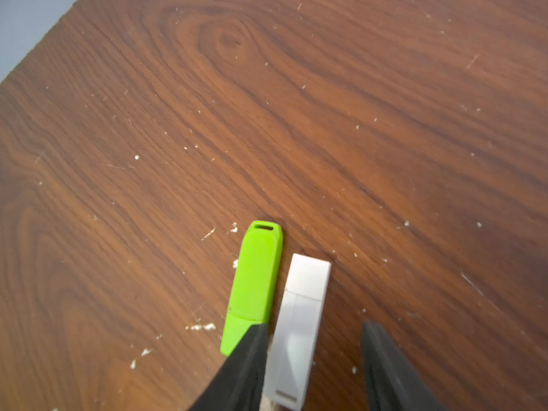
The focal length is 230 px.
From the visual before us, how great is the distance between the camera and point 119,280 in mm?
141

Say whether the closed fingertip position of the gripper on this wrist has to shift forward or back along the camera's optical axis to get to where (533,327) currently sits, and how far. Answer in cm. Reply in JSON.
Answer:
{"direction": "back", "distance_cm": 2.1}

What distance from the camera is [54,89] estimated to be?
218mm

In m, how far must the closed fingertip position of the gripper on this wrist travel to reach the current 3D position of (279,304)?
0.02

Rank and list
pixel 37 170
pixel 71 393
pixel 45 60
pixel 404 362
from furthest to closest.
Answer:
1. pixel 45 60
2. pixel 37 170
3. pixel 71 393
4. pixel 404 362

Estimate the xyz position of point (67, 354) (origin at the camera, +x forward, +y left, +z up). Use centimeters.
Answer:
(14.0, 11.0, -7.5)

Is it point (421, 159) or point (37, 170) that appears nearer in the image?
point (421, 159)

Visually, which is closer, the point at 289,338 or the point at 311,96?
the point at 289,338

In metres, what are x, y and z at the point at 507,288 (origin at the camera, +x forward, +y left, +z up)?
(0.078, -0.092, -0.030)

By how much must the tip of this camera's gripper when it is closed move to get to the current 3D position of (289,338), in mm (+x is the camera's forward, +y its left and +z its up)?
(4, 7, -1)

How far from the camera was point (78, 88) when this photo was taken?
20.7 cm

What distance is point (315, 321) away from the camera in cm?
9.6

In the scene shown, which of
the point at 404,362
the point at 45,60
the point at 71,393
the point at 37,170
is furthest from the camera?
the point at 45,60

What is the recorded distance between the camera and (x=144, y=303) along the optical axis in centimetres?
13.2

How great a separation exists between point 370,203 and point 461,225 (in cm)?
3.9

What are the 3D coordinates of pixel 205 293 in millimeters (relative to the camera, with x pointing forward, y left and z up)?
(121, 33, -42)

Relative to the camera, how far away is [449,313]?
0.08 m

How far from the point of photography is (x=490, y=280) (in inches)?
3.18

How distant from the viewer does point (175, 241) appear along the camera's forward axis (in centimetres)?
13.6

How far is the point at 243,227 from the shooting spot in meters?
0.12

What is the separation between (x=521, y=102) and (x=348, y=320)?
12.4 centimetres

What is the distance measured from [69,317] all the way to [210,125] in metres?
0.13

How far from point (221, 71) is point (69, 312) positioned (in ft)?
0.53

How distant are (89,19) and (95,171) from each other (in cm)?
15.6

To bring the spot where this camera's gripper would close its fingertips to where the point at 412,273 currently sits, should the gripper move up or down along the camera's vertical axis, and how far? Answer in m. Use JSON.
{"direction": "up", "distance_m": 0.024}

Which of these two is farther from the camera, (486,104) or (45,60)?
(45,60)

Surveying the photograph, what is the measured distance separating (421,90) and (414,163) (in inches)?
1.55
